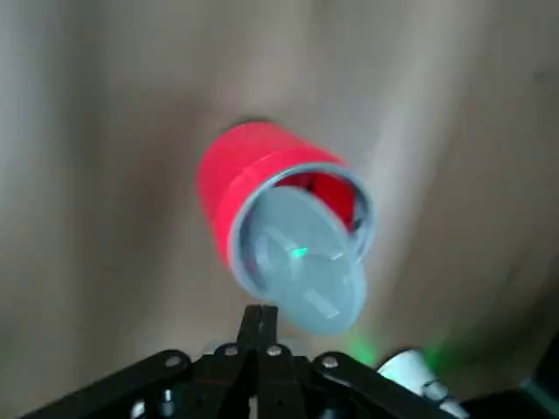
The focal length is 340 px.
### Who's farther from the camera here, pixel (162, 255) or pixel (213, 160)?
I think pixel (162, 255).

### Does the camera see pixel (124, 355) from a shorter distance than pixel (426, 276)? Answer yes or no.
yes

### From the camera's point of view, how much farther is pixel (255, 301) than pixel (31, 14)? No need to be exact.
Depth difference is 0.26 m.

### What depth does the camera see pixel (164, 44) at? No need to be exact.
That's 0.43 m.

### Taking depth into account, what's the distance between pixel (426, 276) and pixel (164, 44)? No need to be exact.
Roughly 0.69 m in a straight line.

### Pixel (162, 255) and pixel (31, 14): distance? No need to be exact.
The distance is about 0.34 m.

